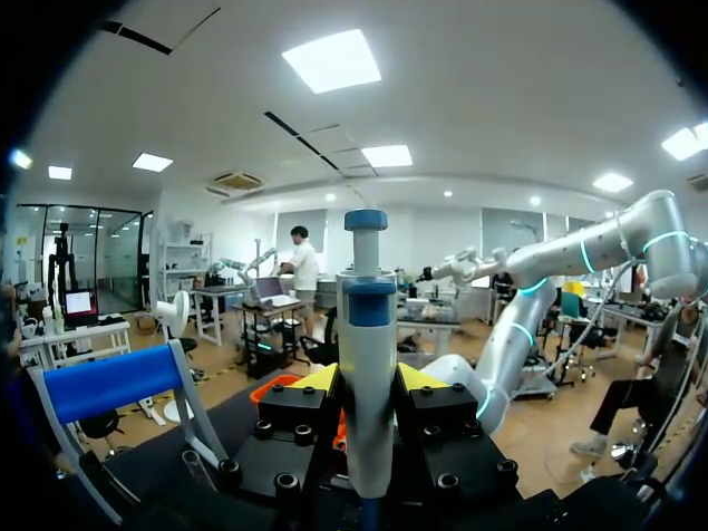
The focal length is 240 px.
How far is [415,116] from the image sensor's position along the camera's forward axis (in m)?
1.975

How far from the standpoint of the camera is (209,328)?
3.369 m

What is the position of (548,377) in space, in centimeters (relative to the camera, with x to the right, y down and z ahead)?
(197.7, 112.8, 160.6)

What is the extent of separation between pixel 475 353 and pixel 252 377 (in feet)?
8.914

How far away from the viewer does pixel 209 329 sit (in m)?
3.297

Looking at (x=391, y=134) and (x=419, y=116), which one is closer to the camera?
(x=419, y=116)

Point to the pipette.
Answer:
(366, 334)

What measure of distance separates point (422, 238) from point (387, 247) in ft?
2.547

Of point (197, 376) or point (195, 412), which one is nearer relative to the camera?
point (195, 412)

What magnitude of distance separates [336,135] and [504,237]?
13.384ft

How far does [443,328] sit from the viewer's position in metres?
1.544

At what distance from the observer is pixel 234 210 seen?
506.8 cm

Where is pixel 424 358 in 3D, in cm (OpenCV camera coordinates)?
(73.1, 97.3, 226.8)

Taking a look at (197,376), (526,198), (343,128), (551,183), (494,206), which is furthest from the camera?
(494,206)

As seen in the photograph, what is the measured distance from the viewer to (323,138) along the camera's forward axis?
2522mm

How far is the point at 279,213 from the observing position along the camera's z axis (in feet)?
19.764

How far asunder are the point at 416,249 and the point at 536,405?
3948 millimetres

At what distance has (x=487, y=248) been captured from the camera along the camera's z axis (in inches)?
177.65
